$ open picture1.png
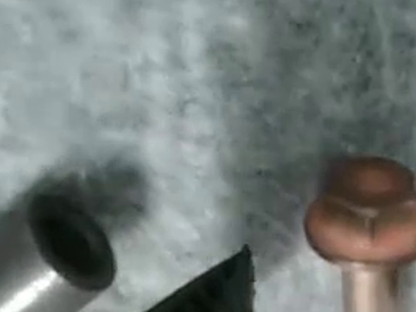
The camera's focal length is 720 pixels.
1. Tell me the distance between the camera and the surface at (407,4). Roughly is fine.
About 10cm
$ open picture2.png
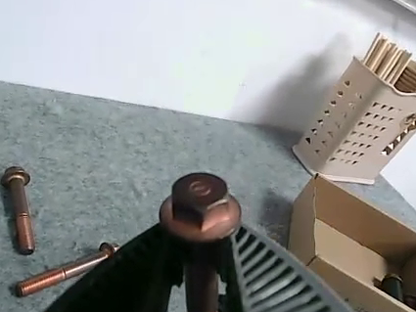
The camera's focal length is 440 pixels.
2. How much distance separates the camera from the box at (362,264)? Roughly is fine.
About 48cm
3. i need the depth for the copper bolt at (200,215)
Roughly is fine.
About 11cm
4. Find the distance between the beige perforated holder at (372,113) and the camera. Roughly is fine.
About 55cm
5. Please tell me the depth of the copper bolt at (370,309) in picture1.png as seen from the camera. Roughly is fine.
About 12cm
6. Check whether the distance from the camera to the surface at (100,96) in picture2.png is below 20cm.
No
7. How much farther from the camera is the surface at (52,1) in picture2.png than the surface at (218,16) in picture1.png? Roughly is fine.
32cm
